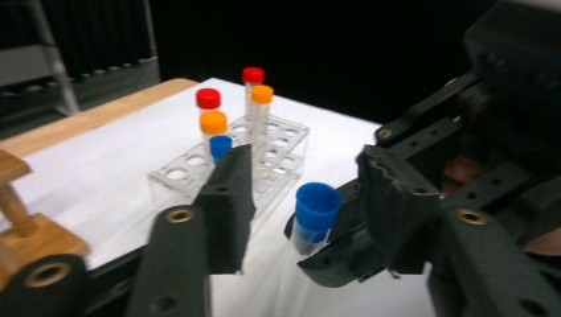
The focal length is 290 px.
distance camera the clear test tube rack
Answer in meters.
0.232 m
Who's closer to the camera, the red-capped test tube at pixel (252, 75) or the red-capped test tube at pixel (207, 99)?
the red-capped test tube at pixel (207, 99)
